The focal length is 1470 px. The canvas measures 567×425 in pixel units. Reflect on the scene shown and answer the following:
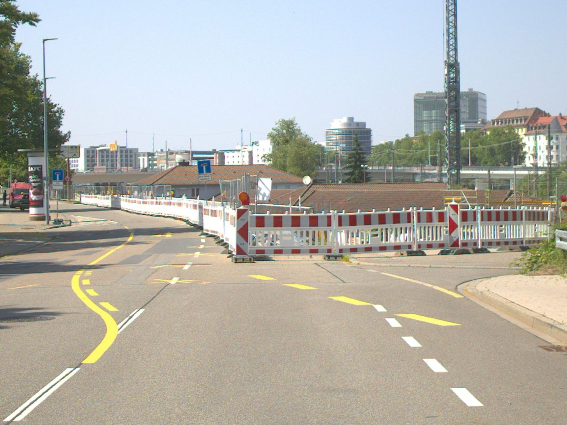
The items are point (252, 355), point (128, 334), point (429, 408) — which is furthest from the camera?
point (128, 334)

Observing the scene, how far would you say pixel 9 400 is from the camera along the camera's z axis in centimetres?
1099

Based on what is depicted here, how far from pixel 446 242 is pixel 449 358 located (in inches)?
825

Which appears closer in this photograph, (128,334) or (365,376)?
(365,376)

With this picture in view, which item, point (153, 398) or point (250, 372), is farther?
point (250, 372)

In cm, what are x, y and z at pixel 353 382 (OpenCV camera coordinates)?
(56, 137, 1191)

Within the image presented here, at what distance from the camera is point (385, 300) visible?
20.4 m

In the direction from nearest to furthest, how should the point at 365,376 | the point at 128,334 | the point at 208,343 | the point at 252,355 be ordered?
1. the point at 365,376
2. the point at 252,355
3. the point at 208,343
4. the point at 128,334

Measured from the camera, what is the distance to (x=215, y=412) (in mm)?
10246

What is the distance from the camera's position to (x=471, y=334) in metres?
15.8

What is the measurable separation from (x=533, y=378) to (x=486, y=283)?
11122 millimetres

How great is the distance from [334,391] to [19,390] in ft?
8.20

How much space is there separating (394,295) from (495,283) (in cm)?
264

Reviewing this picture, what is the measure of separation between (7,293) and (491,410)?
1391 centimetres

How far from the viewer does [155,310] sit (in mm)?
18846

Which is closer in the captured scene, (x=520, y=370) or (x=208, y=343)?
(x=520, y=370)

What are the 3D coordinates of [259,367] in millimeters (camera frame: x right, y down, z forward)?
(-212, 1358, 12951)

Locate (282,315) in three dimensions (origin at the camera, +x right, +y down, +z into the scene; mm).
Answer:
(-19, 1265, 18203)

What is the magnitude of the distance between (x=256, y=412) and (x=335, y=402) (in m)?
0.77

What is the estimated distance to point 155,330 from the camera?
16.3 metres

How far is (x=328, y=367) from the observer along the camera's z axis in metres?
13.0

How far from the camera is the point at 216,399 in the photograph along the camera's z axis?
10.9m

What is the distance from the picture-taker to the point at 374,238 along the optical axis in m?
38.9
